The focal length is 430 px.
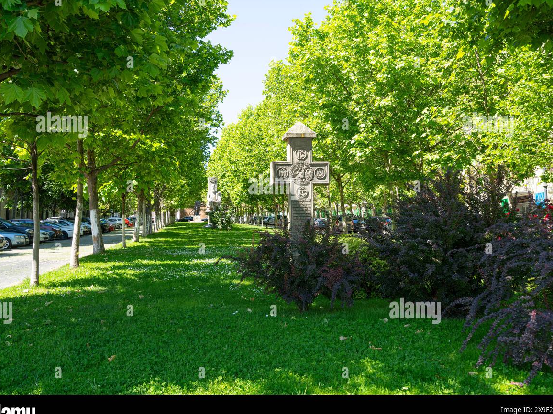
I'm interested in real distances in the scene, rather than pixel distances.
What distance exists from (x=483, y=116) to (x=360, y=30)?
7.31 metres

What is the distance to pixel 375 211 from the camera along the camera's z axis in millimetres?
8628

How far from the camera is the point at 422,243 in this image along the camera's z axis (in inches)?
280

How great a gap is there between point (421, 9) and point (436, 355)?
14.9 metres

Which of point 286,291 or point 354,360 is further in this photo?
point 286,291

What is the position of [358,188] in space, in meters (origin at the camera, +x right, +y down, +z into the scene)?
(8.14, -1.85, 42.62)

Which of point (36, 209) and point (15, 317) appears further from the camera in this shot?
point (36, 209)

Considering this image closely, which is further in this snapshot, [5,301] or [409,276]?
[5,301]

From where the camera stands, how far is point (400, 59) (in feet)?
49.4

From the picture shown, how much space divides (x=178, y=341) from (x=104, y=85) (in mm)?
4014

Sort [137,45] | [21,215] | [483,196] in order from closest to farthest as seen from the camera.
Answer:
[137,45] < [483,196] < [21,215]

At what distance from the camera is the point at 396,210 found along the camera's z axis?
815 centimetres

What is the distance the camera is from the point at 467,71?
14.8 m

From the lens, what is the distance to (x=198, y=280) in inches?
460

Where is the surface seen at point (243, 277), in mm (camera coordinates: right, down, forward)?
(-623, 1327, 8021)

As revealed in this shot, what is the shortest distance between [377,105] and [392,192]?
18.7 feet

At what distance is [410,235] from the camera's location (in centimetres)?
730

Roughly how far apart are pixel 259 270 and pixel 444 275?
313 centimetres

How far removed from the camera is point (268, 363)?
510 cm

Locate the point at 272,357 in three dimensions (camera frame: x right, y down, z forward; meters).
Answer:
(-0.04, 1.86, 5.27)

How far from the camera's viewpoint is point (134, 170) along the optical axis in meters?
17.2

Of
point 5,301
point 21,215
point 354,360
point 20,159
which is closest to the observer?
point 354,360
